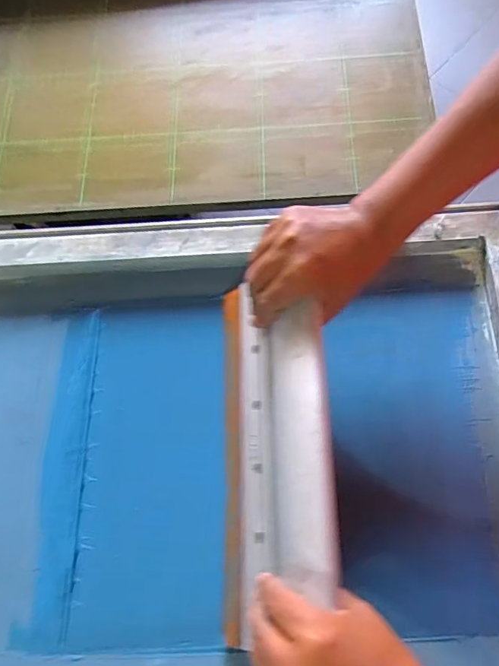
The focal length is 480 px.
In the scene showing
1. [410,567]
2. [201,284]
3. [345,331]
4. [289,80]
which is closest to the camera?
[410,567]

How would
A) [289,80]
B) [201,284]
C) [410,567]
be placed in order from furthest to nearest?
[289,80] → [201,284] → [410,567]

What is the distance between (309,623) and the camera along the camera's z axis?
0.283m

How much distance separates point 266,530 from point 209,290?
9.39 inches

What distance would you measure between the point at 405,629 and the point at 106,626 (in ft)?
0.787

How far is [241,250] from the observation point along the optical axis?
478mm

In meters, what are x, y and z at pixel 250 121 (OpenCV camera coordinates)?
(0.004, -0.250, 0.566)

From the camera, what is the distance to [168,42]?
0.606 metres

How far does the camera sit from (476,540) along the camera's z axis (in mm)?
384

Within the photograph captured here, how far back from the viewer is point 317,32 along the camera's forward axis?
60.8 centimetres

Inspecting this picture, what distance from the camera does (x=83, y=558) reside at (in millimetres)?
426

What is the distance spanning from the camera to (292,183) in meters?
0.524

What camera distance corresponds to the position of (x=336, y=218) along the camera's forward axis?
38.1cm

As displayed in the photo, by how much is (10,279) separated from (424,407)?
17.10 inches

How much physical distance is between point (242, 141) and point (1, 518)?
1.481ft

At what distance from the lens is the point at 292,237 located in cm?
35.7

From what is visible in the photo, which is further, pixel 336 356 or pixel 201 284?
pixel 201 284

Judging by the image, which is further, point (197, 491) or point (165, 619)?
point (197, 491)

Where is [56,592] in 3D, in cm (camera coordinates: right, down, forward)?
(-15.6, 21.5, 41.9)

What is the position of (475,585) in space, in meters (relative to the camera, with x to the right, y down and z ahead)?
(0.186, 0.206, 0.372)

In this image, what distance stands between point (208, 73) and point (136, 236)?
9.83 inches

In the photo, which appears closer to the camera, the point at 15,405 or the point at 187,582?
the point at 187,582

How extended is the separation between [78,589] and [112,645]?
0.051m
